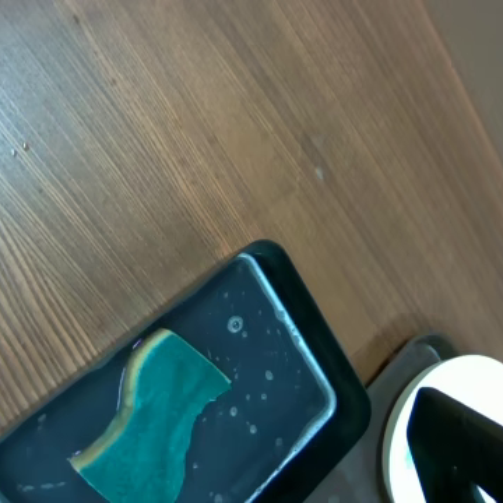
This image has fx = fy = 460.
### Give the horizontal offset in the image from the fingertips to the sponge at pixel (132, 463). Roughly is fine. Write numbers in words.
Left thirty-six millimetres.

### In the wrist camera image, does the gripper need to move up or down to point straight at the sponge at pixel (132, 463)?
Down.

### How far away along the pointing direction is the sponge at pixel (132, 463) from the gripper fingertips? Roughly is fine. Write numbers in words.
One hundred forty-eight millimetres.

